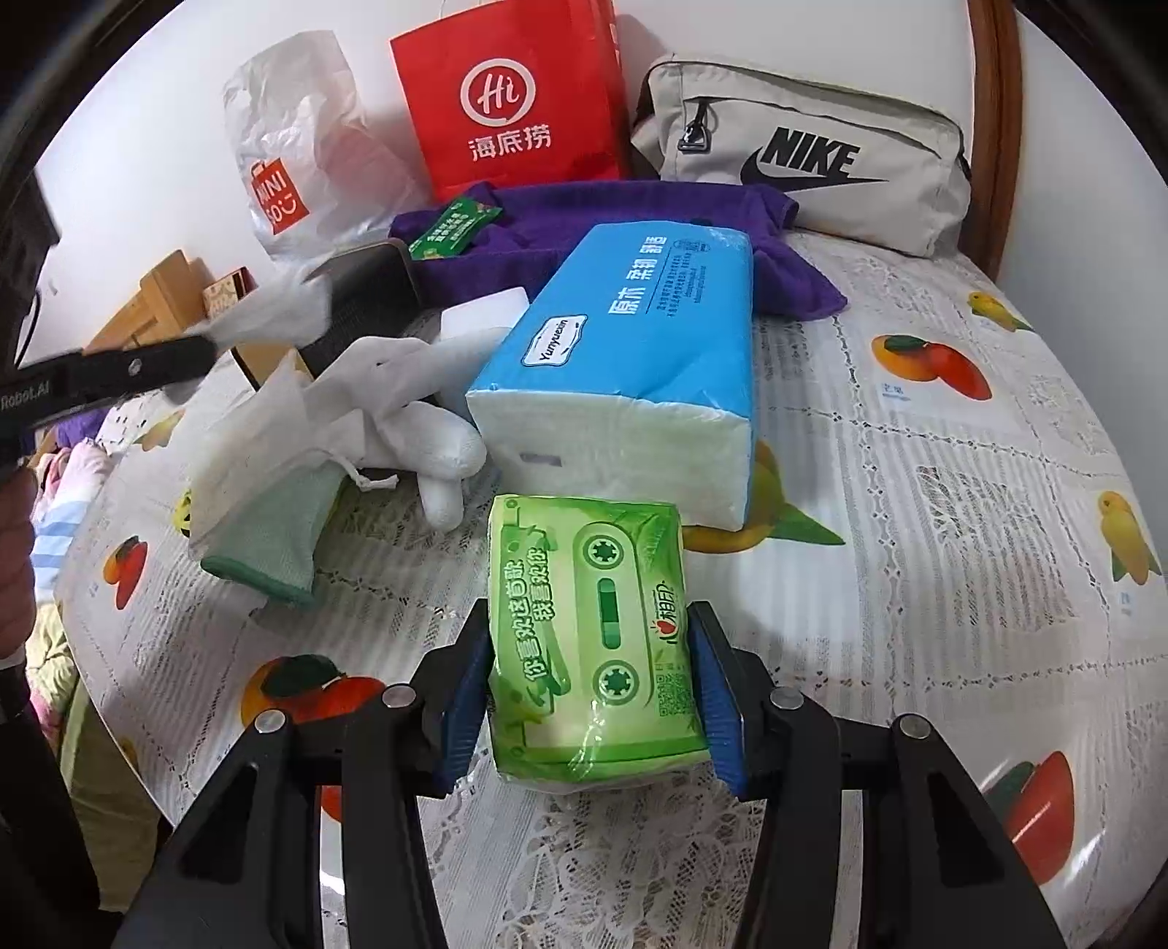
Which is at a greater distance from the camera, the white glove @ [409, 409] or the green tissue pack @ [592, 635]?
white glove
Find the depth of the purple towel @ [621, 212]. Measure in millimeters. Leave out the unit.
378
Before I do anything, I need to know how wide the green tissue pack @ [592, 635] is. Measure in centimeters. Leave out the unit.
4.4
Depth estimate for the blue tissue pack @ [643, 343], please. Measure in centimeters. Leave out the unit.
13.1
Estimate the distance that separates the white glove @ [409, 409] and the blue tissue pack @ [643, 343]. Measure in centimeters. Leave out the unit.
9.4
